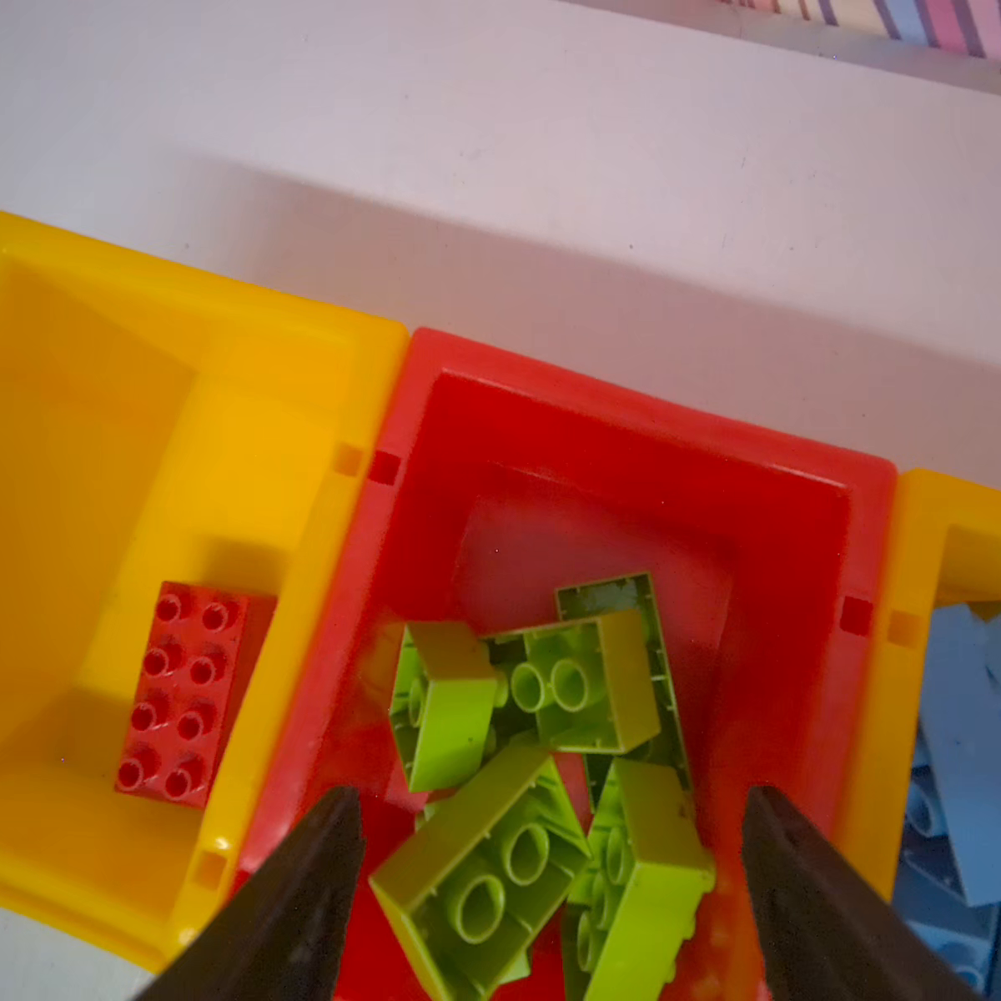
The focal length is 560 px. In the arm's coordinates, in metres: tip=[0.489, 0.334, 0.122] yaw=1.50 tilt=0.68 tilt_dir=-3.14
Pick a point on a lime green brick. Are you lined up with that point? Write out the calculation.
Lime green brick: pixel (471, 887)
Spot straight below the gripper: (554, 742)
Offset right in the picture: about -0.019 m
Offset up in the picture: about -0.027 m
Picture right, in the arm's axes = (cos(yaw), sin(yaw)) = (cos(1.50), sin(1.50)) = (0.071, 0.997)
Picture up, in the arm's axes = (-sin(yaw), cos(yaw)) = (-0.997, 0.071)
Move = offset right * picture right + offset up * picture up = -0.019 * (0.071, 0.997) + (-0.027) * (-0.997, 0.071) = (0.026, -0.021) m
Goal = tip + move = (0.489, 0.334) + (0.026, -0.021) = (0.515, 0.313) m
Length of the move = sqrt(0.026^2 + (-0.021)^2) = 0.033 m
Lined up (within 0.02 m)? 0.033 >= 0.02, so no
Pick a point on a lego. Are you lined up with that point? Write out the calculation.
Lego: pixel (450, 686)
Spot straight below the gripper: (554, 742)
Offset right in the picture: about -0.026 m
Offset up in the picture: about 0.015 m
Picture right, in the arm's axes = (cos(yaw), sin(yaw)) = (cos(1.50), sin(1.50)) = (0.071, 0.997)
Picture up, in the arm's axes = (-sin(yaw), cos(yaw)) = (-0.997, 0.071)
Move = offset right * picture right + offset up * picture up = -0.026 * (0.071, 0.997) + 0.015 * (-0.997, 0.071) = (-0.017, -0.025) m
Goal = tip + move = (0.489, 0.334) + (-0.017, -0.025) = (0.472, 0.309) m
Length of the move = sqrt((-0.017)^2 + (-0.025)^2) = 0.030 m
Lined up (within 0.02 m)? 0.030 >= 0.02, so no
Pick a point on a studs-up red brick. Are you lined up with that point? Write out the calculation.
Studs-up red brick: pixel (210, 627)
Spot straight below the gripper: (554, 742)
Offset right in the picture: about -0.112 m
Offset up in the picture: about 0.029 m
Picture right, in the arm's axes = (cos(yaw), sin(yaw)) = (cos(1.50), sin(1.50)) = (0.071, 0.997)
Picture up, in the arm's axes = (-sin(yaw), cos(yaw)) = (-0.997, 0.071)
Move = offset right * picture right + offset up * picture up = -0.112 * (0.071, 0.997) + 0.029 * (-0.997, 0.071) = (-0.037, -0.110) m
Goal = tip + move = (0.489, 0.334) + (-0.037, -0.110) = (0.452, 0.224) m
Length of the move = sqrt((-0.037)^2 + (-0.110)^2) = 0.116 m
Lined up (within 0.02 m)? 0.116 >= 0.02, so no
